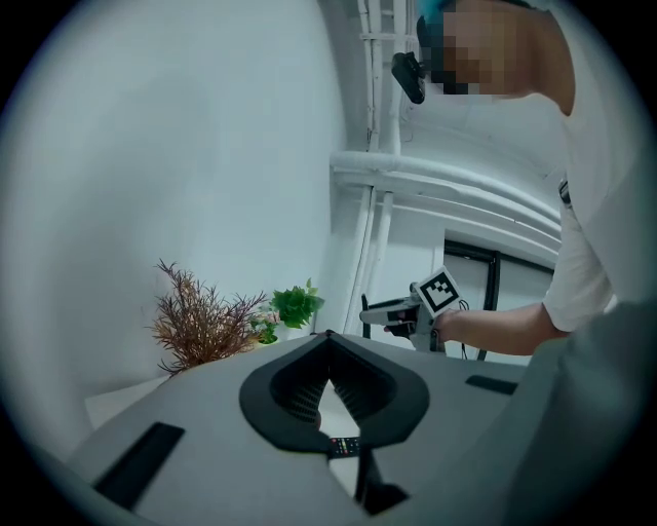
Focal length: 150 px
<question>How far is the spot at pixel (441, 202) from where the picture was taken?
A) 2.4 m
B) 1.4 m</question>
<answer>B)</answer>
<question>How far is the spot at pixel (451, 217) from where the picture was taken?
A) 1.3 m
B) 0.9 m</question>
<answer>A)</answer>
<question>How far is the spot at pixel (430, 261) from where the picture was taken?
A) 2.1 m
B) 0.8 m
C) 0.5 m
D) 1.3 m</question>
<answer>D)</answer>
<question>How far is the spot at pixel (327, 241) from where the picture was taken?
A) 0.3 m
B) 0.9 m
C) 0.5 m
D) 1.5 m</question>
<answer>D)</answer>
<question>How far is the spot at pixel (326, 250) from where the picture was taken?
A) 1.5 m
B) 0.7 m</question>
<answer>A)</answer>
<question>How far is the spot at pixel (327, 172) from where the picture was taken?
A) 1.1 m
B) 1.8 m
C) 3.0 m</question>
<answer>A)</answer>
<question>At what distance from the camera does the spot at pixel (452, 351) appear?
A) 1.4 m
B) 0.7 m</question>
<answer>A)</answer>
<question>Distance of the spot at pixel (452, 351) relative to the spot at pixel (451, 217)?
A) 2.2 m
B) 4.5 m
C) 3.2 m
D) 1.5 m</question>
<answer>D)</answer>
